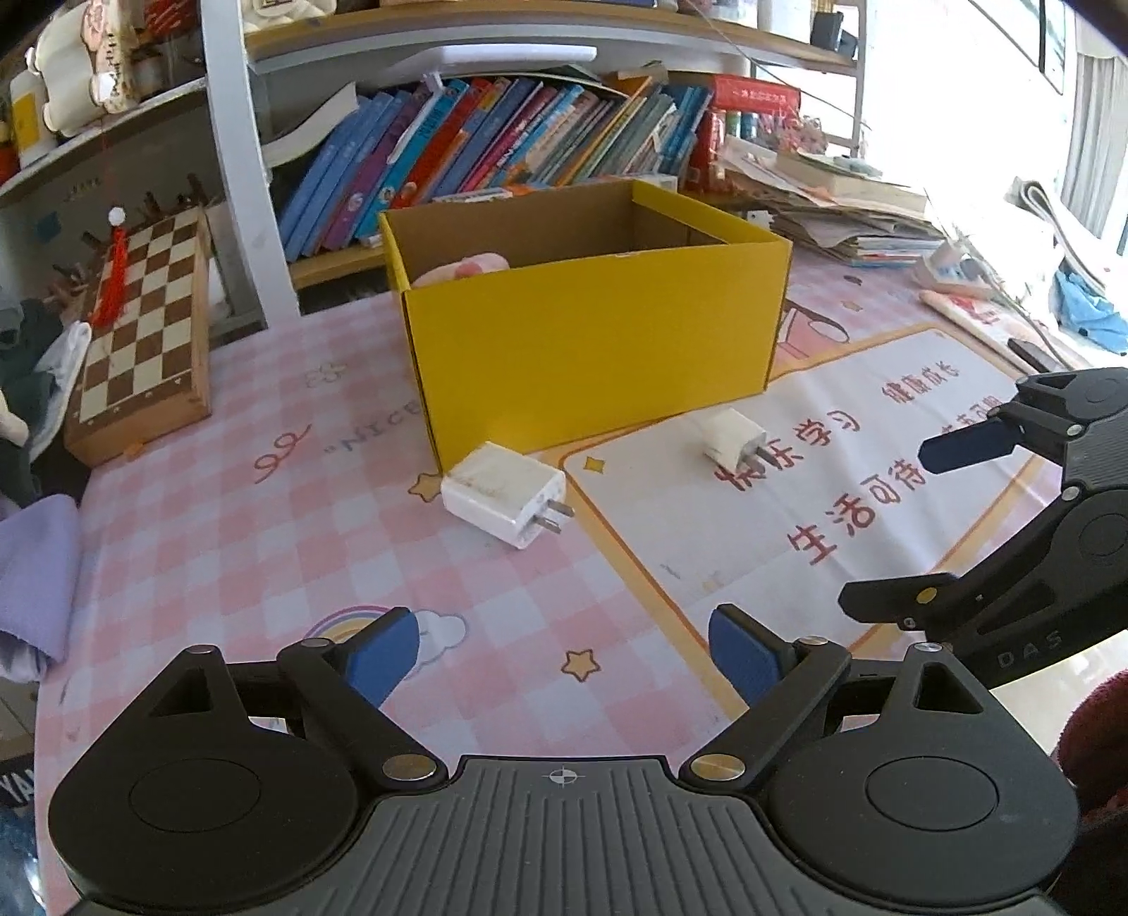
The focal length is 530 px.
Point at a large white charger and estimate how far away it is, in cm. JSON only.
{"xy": [505, 502], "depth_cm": 25.7}
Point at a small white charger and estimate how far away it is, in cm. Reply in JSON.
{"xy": [730, 437], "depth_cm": 29.7}
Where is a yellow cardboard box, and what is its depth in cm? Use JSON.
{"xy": [593, 353], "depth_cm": 29.1}
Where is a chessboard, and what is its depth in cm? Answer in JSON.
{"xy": [142, 332], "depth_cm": 34.6}
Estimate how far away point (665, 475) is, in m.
0.307
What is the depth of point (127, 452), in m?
0.338
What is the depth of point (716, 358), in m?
0.328
